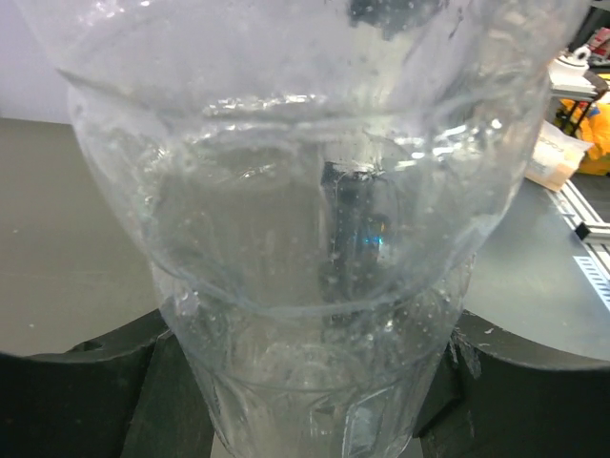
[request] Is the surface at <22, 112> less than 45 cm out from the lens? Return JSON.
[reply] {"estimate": false}
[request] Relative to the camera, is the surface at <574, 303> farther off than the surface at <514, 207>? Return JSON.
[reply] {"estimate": false}
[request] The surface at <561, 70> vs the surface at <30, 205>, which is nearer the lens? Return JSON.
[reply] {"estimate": "surface at <30, 205>"}
